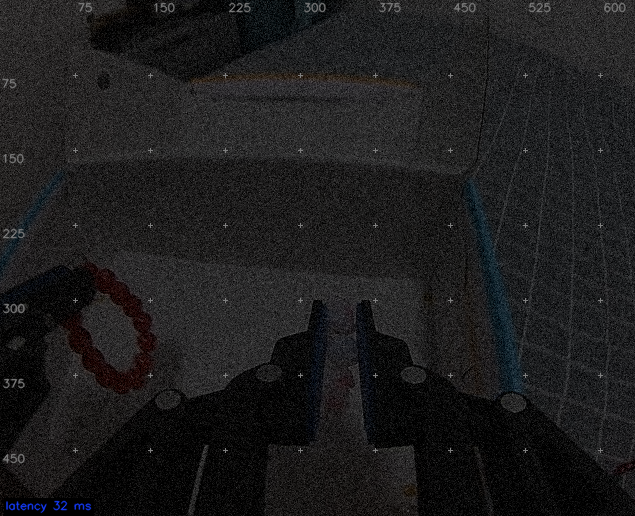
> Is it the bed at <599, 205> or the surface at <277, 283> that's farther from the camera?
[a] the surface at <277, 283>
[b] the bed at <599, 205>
[b] the bed at <599, 205>
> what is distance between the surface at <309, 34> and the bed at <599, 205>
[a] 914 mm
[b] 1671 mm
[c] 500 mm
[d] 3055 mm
[a] 914 mm
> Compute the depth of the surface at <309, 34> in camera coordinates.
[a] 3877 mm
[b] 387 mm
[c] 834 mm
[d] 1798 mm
[c] 834 mm
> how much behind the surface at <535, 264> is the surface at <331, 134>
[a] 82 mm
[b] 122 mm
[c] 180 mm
[b] 122 mm
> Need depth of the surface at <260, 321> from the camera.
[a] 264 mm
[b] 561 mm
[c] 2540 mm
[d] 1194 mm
[a] 264 mm
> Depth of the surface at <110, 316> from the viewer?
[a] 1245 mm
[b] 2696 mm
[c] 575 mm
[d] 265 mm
[d] 265 mm
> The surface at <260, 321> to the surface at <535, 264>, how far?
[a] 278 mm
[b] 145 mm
[a] 278 mm
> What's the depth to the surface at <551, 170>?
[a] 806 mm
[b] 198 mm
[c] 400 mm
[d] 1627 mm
[c] 400 mm
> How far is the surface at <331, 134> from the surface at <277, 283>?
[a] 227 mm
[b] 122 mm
[a] 227 mm
